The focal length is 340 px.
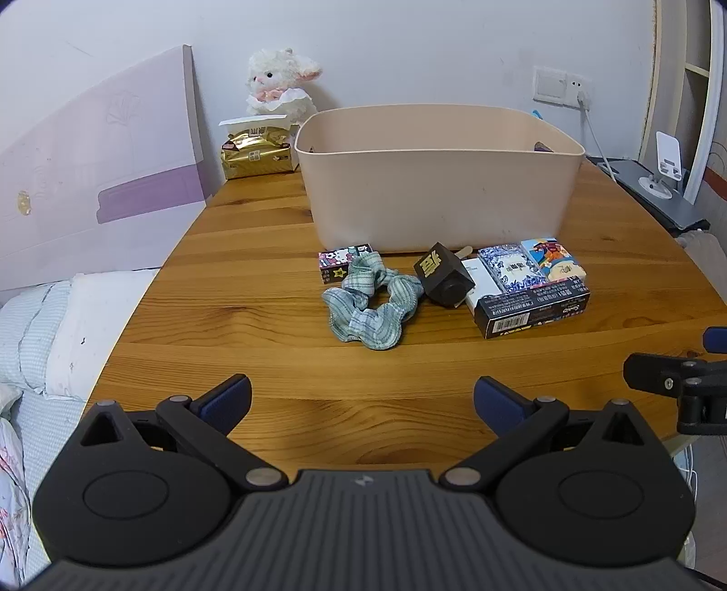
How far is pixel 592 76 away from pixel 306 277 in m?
0.853

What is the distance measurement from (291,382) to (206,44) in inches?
30.06

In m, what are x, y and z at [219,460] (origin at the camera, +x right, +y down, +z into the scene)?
(-0.032, 0.036, 0.064)

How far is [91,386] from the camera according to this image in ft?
1.963

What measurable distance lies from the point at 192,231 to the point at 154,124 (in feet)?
1.363

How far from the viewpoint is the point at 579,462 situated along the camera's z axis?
56 mm

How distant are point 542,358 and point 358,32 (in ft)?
2.306

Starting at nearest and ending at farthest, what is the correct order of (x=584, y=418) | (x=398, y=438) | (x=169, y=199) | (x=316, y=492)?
1. (x=316, y=492)
2. (x=584, y=418)
3. (x=398, y=438)
4. (x=169, y=199)

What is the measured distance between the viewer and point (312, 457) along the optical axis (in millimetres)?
202

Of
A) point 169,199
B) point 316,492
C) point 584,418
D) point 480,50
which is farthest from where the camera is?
point 169,199

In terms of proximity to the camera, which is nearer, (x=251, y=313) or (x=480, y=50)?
(x=251, y=313)

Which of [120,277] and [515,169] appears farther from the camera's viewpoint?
[120,277]

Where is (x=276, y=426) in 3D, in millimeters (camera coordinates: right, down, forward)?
(-61, 91, 219)

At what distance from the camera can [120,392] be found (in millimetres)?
241

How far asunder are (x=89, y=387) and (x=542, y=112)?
1.292 m

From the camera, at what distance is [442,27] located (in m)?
0.545

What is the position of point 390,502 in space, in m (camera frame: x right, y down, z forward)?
(0.005, 0.037, 0.053)

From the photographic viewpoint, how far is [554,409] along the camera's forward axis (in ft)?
0.279

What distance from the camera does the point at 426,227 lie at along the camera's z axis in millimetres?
314

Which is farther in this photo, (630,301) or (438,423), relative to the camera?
(630,301)

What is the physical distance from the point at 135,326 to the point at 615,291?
51.2 cm

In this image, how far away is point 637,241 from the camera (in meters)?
0.351

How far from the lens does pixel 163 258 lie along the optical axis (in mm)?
794
